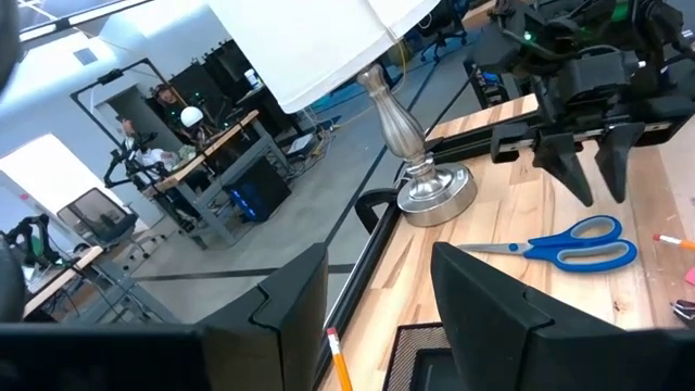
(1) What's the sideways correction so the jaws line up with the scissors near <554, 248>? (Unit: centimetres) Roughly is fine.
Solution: Right 21 centimetres
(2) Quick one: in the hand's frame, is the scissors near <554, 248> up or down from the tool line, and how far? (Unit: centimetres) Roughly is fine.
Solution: Down 13 centimetres
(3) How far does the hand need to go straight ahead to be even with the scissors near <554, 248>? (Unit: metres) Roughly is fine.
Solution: About 0.25 metres
